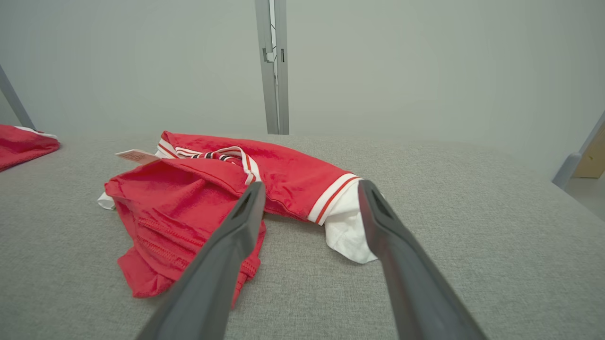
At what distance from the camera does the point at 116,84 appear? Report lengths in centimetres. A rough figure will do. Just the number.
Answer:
76
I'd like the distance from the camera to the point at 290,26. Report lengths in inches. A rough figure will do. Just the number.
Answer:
25
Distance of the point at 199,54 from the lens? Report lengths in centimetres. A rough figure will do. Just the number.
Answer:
69
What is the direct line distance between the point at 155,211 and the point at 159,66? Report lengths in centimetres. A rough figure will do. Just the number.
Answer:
70
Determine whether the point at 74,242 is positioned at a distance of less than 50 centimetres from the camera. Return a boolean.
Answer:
True
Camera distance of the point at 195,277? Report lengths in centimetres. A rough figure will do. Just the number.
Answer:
6
